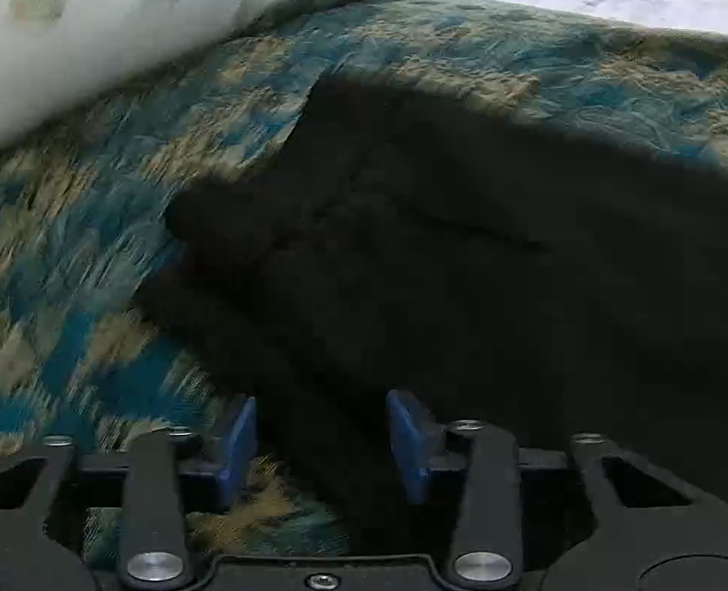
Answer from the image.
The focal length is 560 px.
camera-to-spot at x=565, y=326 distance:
16.7 cm
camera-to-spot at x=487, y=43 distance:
39.4 cm
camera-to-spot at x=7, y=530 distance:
5.9 cm
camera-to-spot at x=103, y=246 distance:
24.3 cm
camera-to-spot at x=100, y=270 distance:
22.7 cm
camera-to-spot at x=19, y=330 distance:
20.0 cm
